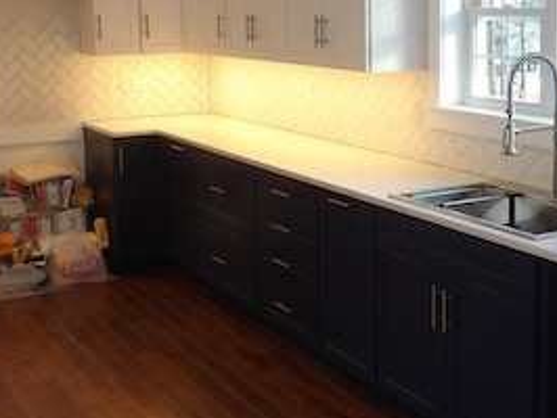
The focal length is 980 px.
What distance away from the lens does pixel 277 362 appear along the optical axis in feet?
14.4

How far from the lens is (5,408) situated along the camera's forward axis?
405 centimetres

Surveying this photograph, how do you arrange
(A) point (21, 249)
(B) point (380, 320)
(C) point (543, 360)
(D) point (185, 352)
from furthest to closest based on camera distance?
(A) point (21, 249), (D) point (185, 352), (B) point (380, 320), (C) point (543, 360)

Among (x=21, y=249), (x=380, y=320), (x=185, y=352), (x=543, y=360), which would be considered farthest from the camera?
(x=21, y=249)

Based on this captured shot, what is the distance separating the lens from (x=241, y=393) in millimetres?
4087

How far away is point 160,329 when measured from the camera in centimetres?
488

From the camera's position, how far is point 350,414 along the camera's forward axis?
3862 millimetres

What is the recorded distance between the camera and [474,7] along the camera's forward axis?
4.12 metres

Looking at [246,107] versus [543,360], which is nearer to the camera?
[543,360]

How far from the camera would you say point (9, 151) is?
5.95 meters

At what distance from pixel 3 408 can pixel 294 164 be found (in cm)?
158

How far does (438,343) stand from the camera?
350 cm

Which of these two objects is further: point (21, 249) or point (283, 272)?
point (21, 249)

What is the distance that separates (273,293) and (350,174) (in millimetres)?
766

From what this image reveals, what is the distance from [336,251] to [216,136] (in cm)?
153

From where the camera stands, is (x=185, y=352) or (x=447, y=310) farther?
(x=185, y=352)

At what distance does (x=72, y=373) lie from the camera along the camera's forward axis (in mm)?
4381

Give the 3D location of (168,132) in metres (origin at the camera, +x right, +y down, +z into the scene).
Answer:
(-0.62, -0.44, 5.56)

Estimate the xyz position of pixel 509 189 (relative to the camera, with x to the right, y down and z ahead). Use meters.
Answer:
(0.88, -0.08, 3.72)

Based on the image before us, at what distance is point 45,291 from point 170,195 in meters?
0.87

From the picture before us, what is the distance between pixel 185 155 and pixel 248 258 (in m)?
0.90

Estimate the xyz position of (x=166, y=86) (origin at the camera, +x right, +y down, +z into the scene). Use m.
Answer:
(-0.72, -0.79, 6.29)

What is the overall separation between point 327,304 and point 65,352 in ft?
4.23
